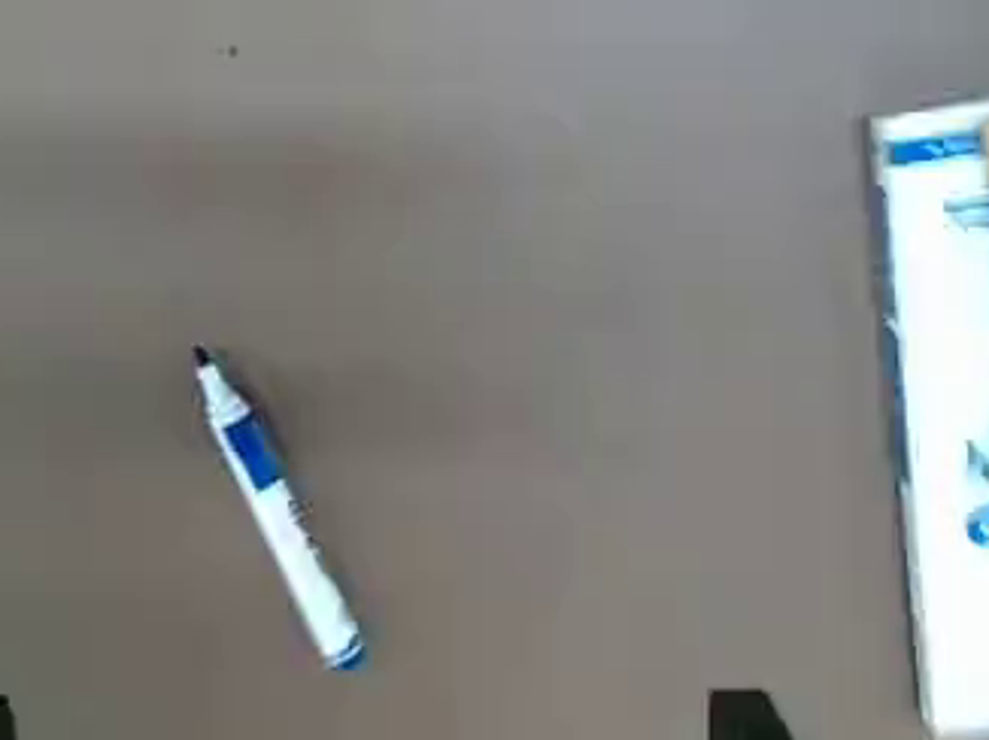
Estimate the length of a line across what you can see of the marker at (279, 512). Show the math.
Actual size ≈ 13.7 cm
Opposite edges: (202, 347), (352, 669)
Size in pixels = sqrt((352 - 202)^2 + (669 - 347)^2) = 355 px
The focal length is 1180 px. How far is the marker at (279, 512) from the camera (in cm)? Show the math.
Distance = focal length * actual size / size in pixels = 1180 * 13.7 / 355 = 45.5 cm
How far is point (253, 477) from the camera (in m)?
0.437
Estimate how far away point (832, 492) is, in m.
0.446
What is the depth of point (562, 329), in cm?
43.9
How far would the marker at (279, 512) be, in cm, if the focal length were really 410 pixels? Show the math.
Distance = focal length * actual size / size in pixels = 410 * 13.7 / 355 = 15.8 cm
